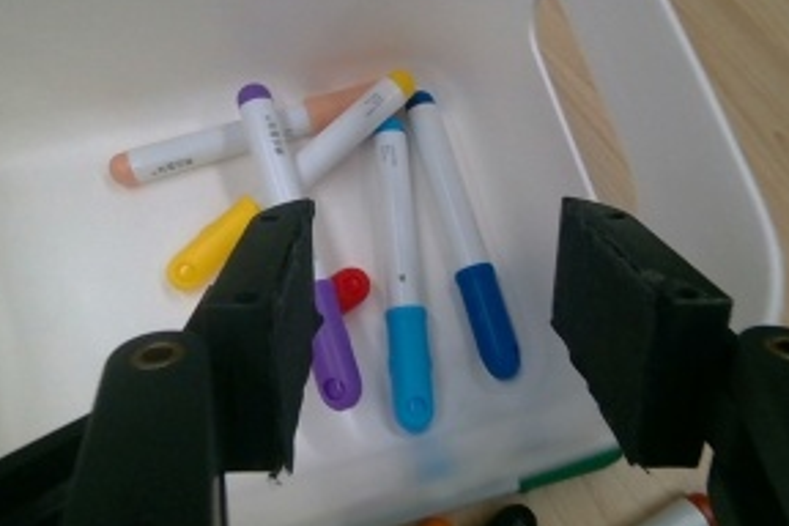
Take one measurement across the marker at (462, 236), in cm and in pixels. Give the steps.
Physical size ≈ 12.9 cm
Edge pixels: (418, 95), (507, 377)
Apparent size = √((507 - 418)² + (377 - 95)²) = 296 px
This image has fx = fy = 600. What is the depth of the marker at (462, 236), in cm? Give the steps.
Distance = focal length · physical size / apparent size = 600 · 12.9 / 296 = 26.1 cm
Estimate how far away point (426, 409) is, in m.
0.229
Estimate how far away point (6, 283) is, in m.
0.243
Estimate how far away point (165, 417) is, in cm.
5.8
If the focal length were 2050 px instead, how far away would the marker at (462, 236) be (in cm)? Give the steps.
Distance = focal length · physical size / apparent size = 2050 · 12.9 / 296 = 89.3 cm
